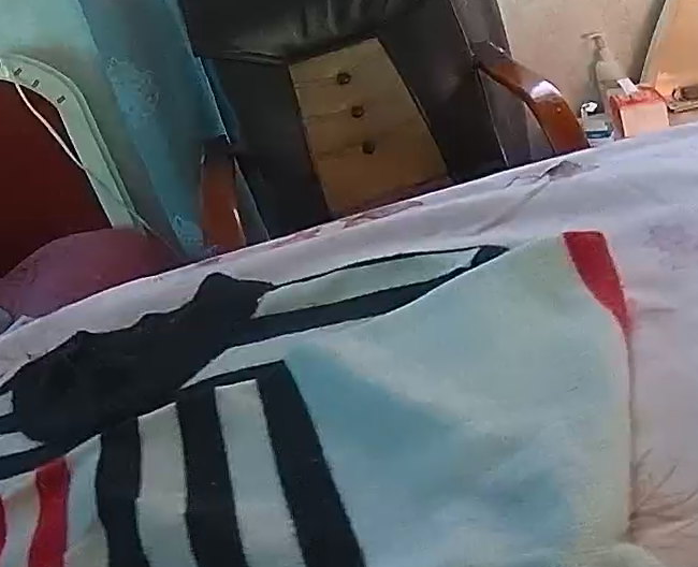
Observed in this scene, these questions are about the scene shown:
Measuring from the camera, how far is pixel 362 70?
4.487 ft

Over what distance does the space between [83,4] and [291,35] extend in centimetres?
47.9

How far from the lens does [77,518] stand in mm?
300

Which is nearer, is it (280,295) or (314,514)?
(314,514)

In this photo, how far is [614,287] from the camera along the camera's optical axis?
314mm

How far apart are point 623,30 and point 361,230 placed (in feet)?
4.402

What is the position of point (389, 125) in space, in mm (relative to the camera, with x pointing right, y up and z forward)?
(65, 279, 1387)

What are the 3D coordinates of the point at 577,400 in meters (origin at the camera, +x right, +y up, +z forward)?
(0.076, -0.038, 0.258)

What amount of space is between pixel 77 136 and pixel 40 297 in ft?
1.216

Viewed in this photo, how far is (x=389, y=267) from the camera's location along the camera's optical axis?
38.9 centimetres

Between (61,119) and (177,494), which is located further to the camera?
(61,119)

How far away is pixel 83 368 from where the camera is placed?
42.5 cm

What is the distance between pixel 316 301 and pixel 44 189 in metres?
1.520

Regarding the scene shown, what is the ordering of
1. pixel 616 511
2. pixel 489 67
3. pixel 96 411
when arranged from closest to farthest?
pixel 616 511, pixel 96 411, pixel 489 67

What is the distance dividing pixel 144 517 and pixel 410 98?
1.186 metres

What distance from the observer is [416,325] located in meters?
0.319

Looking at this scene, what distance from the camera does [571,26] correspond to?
156.9cm

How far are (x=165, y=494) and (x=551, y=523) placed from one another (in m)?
0.153

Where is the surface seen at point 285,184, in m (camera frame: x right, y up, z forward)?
(-0.113, 0.175, 1.395)

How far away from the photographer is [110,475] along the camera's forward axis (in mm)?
314

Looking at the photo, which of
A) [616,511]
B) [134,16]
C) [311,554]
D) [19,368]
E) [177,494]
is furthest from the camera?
[134,16]

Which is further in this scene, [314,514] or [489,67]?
[489,67]

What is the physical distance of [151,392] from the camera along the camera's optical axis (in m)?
0.380
